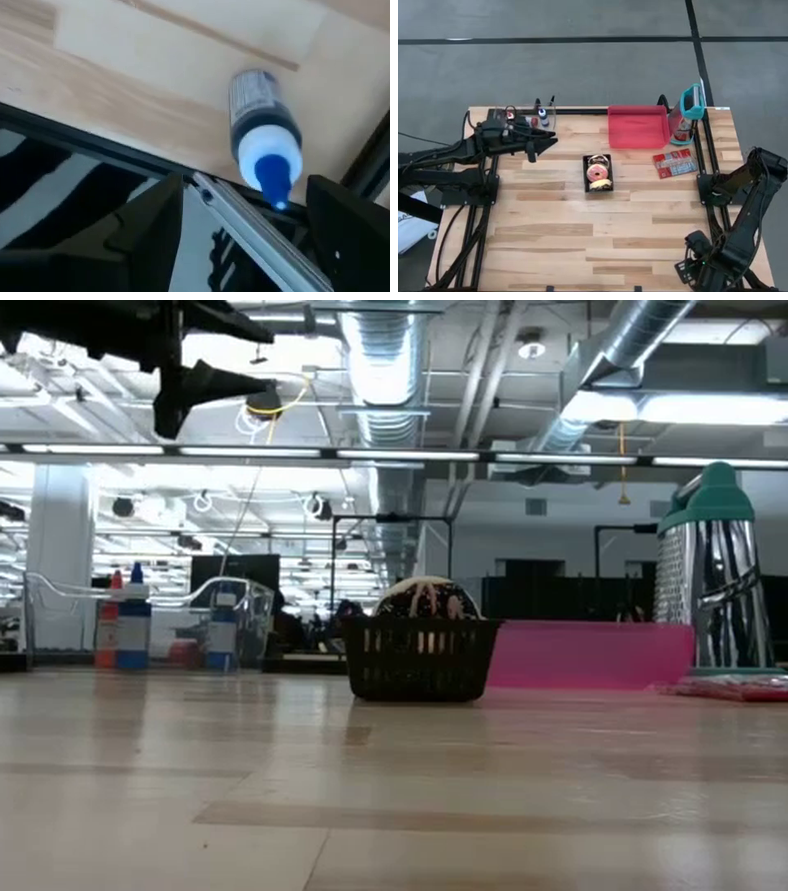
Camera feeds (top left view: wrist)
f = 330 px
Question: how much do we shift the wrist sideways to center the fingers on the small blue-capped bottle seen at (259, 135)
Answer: 10 mm right.

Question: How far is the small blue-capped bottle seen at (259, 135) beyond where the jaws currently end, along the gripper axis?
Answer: About 47 mm.

